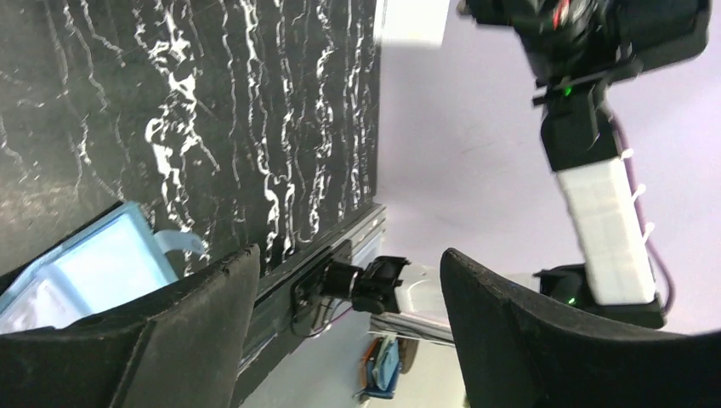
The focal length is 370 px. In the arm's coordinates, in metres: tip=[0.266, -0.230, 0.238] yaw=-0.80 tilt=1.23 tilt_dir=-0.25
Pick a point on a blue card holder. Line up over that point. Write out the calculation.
Blue card holder: at (106, 267)
Spot straight below the gripper: (25, 187)
Offset right in the image ≈ 0.028 m
Offset up in the image ≈ -0.070 m
Image right, in the arm's axes = (cos(yaw), sin(yaw)) = (cos(-0.80), sin(-0.80)) = (0.697, -0.717)
Image up, in the arm's axes = (-sin(yaw), cos(yaw)) = (0.717, 0.697)
Move = offset right × image right + offset up × image up = 0.028 × (0.697, -0.717) + (-0.070) × (0.717, 0.697) = (-0.031, -0.069) m
New position = tip + move = (0.266, -0.230) + (-0.031, -0.069) = (0.235, -0.299) m
Length of the move = √((-0.031)² + (-0.069)²) = 0.076 m
Lined up before moving (within 0.02 m)? 0.076 ≥ 0.02, so no
